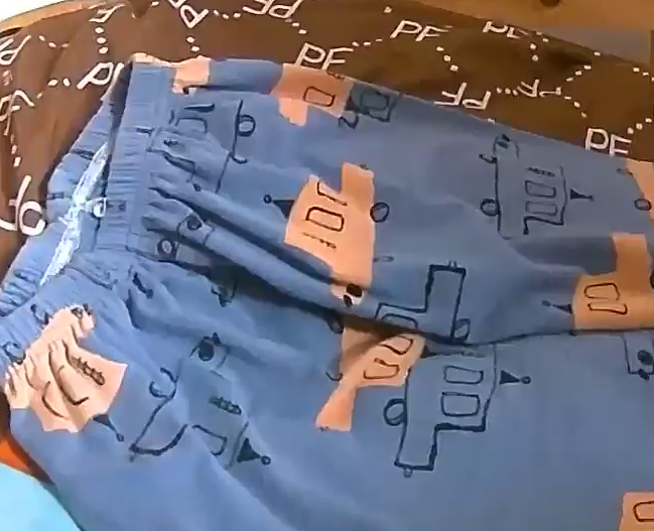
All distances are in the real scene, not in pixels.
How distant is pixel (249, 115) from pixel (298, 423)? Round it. 0.16 m
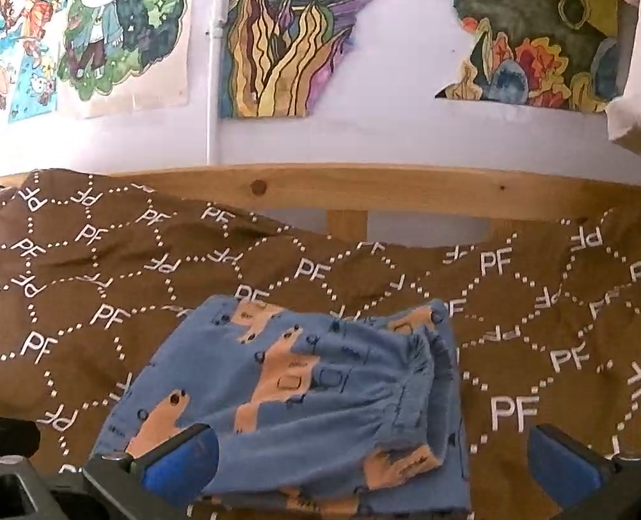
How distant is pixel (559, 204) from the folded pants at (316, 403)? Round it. 0.38 m
